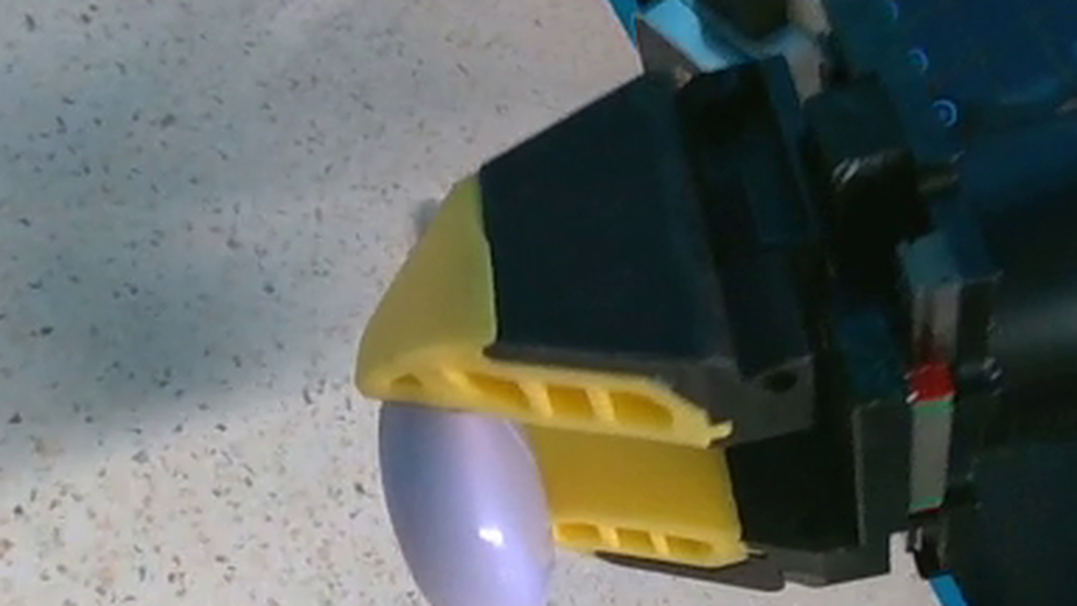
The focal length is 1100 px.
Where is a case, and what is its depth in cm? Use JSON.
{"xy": [466, 514], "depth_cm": 17.8}
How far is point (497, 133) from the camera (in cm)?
49.8
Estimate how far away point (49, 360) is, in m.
0.268
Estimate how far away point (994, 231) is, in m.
0.171
